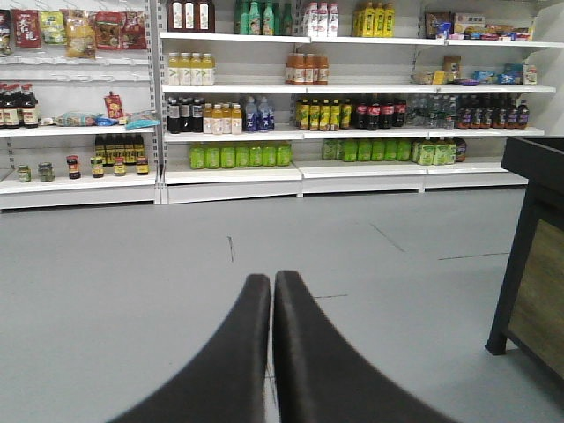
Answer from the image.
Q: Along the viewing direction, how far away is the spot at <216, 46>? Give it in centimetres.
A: 281.0 centimetres
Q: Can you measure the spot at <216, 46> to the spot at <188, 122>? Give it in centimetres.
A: 53.5 centimetres
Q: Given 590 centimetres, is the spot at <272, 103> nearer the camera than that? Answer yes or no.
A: yes
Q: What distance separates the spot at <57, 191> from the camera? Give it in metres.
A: 2.505 metres
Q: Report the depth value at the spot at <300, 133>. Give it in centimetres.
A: 282.2 centimetres
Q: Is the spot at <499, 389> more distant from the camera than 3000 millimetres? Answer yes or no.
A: no
